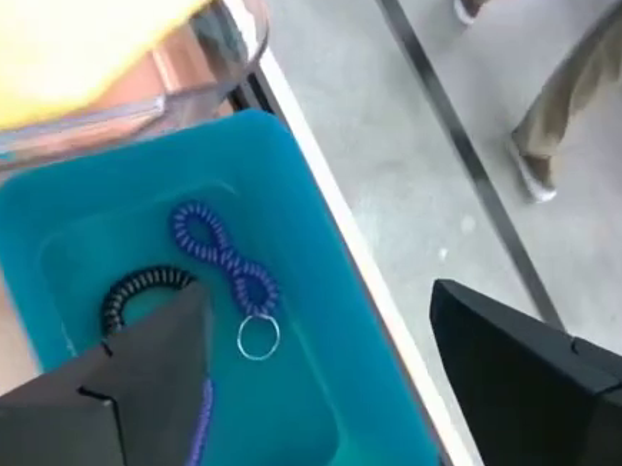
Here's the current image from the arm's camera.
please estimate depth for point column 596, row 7 Depth: 207 cm.
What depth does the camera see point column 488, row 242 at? Close to 150 cm.
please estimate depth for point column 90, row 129 Looks like 14 cm.
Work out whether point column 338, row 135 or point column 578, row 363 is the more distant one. Point column 338, row 135.
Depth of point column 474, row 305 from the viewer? Maybe 9 cm.
